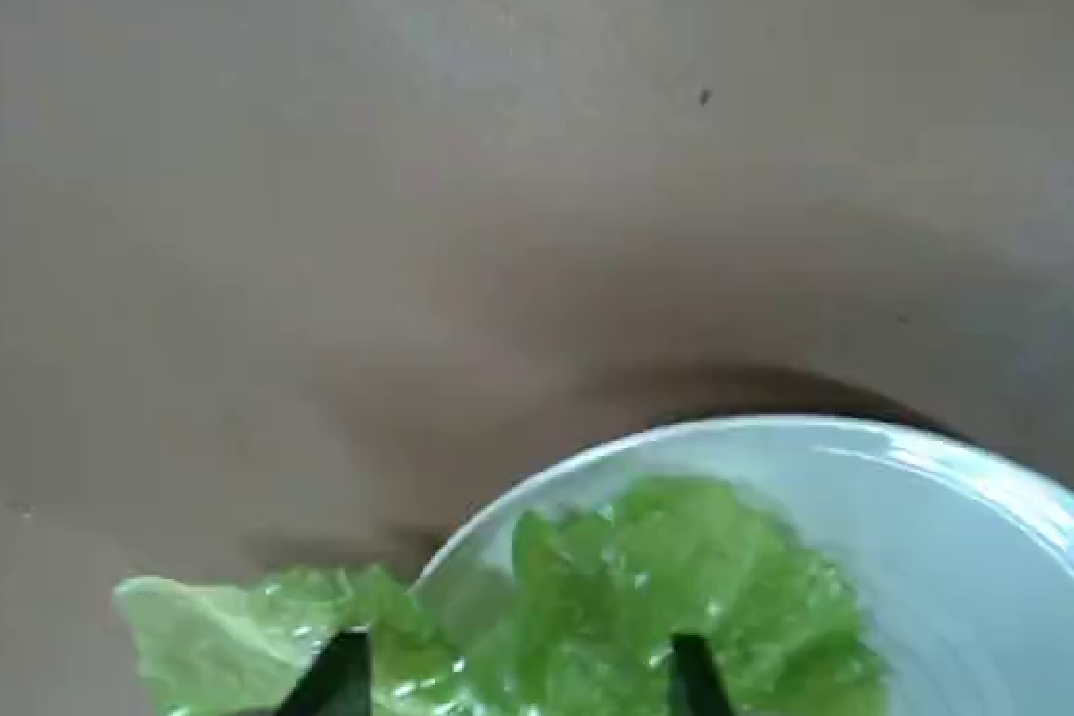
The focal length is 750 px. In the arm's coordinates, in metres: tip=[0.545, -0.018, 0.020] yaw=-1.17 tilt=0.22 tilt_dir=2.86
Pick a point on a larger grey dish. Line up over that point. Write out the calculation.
Larger grey dish: pixel (982, 622)
Where the gripper would land: (522, 662)
Offset right in the picture ≈ 0.093 m
Offset up in the picture ≈ 0.011 m
Picture right, in the arm's axes = (cos(yaw), sin(yaw)) = (cos(-1.17), sin(-1.17)) = (0.390, -0.921)
Picture up, in the arm's axes = (-sin(yaw), cos(yaw)) = (0.921, 0.390)
Move = offset right * picture right + offset up * picture up = 0.093 * (0.390, -0.921) + 0.011 * (0.921, 0.390) = (0.046, -0.081) m
Target = tip + move = (0.545, -0.018) + (0.046, -0.081) = (0.591, -0.099) m
Distance to move = sqrt(0.046^2 + (-0.081)^2) = 0.093 m
Lined up before moving (within 0.02 m)? 0.093 >= 0.02, so no
